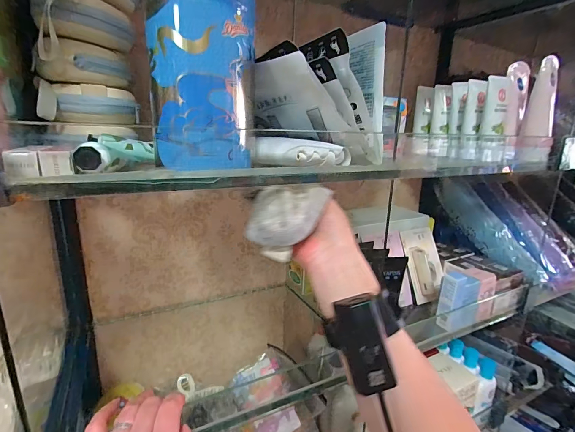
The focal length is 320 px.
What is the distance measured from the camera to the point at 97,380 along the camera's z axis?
0.502 m

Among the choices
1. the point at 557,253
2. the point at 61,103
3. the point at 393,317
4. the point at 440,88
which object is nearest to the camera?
the point at 393,317

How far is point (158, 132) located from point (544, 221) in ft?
2.681

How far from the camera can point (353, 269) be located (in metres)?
0.286

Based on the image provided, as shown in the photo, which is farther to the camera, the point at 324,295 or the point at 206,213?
the point at 206,213

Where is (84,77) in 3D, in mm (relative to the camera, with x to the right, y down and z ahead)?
(-212, -144, 330)

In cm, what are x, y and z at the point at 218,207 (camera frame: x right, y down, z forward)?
(-11.4, -1.4, 52.5)

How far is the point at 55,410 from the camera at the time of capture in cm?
42.5

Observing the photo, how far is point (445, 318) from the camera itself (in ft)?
1.585

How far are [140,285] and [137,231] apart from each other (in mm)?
89

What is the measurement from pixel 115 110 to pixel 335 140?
25.1 centimetres

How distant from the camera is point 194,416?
0.479 meters

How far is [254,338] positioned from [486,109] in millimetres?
568

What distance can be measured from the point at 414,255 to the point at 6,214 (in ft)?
2.021

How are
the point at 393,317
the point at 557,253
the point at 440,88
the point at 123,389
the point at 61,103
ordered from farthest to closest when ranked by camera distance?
1. the point at 557,253
2. the point at 440,88
3. the point at 123,389
4. the point at 61,103
5. the point at 393,317

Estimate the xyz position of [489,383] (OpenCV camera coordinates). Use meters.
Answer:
(0.386, 0.320, 0.604)

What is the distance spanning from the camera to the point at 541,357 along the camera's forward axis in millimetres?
676

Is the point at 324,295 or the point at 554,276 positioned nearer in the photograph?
the point at 324,295

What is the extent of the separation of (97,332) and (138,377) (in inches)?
4.42

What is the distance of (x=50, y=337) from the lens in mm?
393

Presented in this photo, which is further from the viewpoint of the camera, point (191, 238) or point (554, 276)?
point (554, 276)

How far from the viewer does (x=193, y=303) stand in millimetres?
548

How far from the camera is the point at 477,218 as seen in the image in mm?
648
